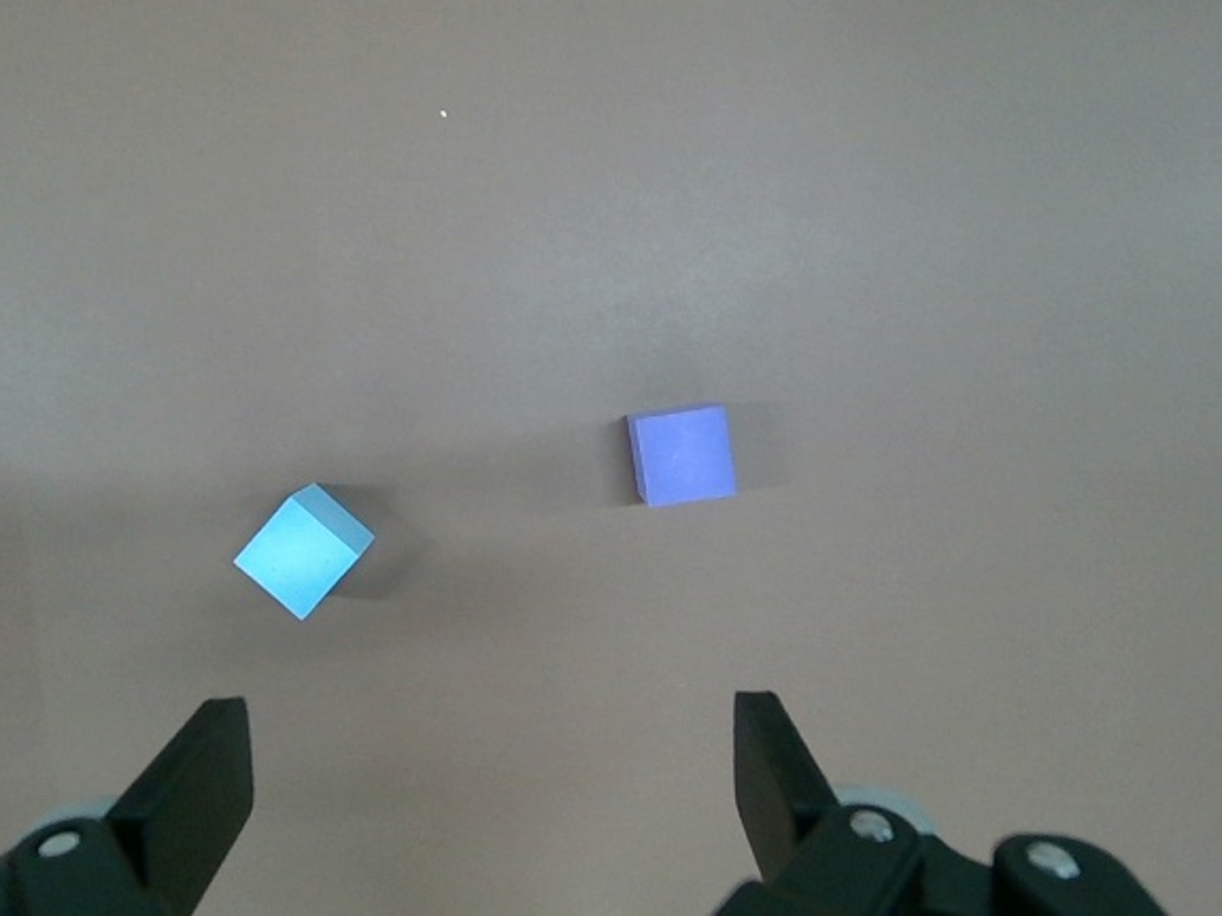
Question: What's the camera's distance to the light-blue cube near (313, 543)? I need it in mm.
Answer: 543 millimeters.

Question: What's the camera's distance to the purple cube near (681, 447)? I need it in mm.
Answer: 538 millimeters.

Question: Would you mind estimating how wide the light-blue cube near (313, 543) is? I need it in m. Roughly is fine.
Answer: 0.07 meters.

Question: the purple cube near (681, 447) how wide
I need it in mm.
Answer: 64 millimeters.

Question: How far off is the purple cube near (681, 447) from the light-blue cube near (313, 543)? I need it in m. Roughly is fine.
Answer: 0.25 meters.

